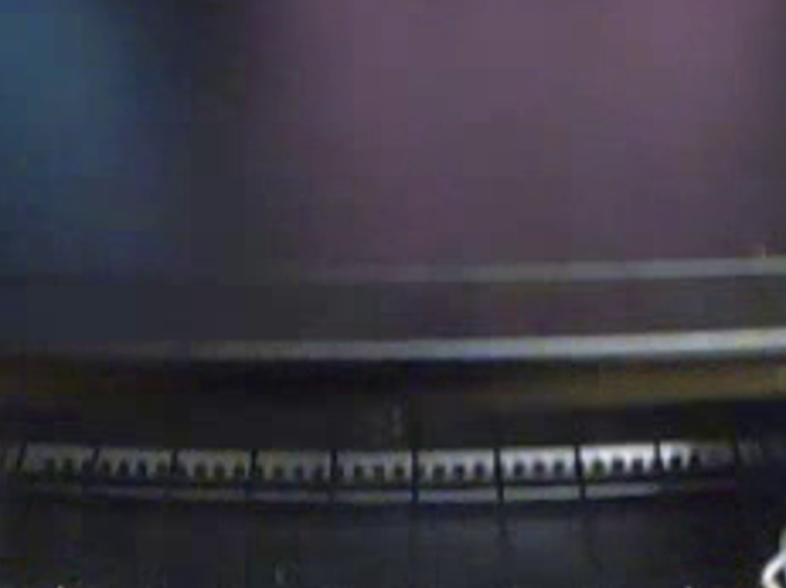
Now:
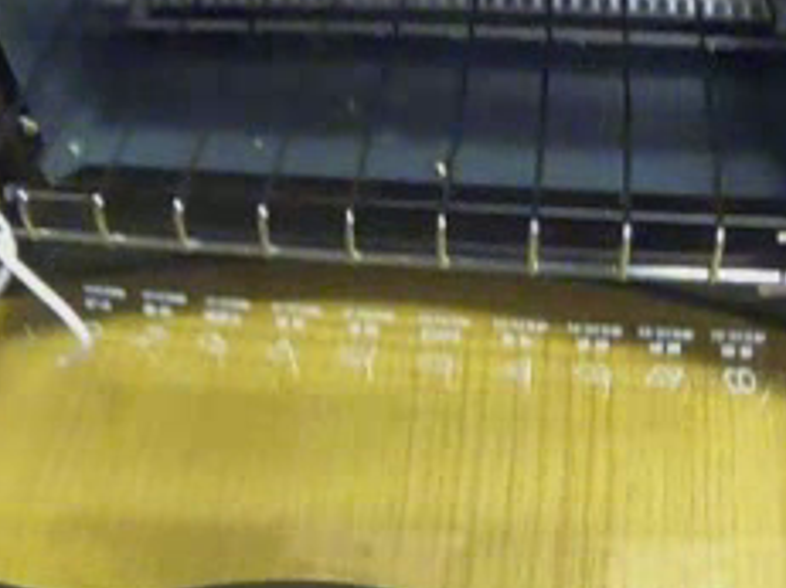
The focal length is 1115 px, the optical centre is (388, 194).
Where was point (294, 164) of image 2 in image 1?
out of view
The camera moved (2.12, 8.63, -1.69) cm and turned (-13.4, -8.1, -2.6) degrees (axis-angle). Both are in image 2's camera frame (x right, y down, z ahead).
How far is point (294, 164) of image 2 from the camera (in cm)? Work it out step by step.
Match in image 1: out of view, so can't triangulate
Depth ≈ 31.8 cm
